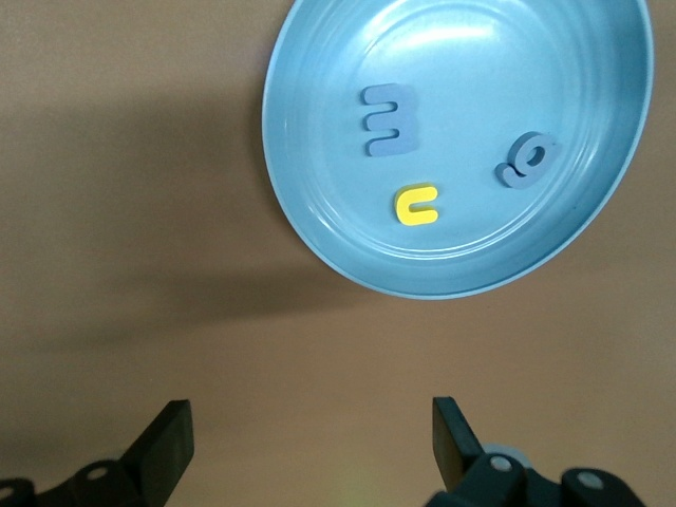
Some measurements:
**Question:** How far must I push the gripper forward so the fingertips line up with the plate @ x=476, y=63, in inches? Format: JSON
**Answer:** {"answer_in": 2.5}

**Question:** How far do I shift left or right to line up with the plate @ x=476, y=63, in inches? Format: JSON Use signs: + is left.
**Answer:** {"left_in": -3.2}

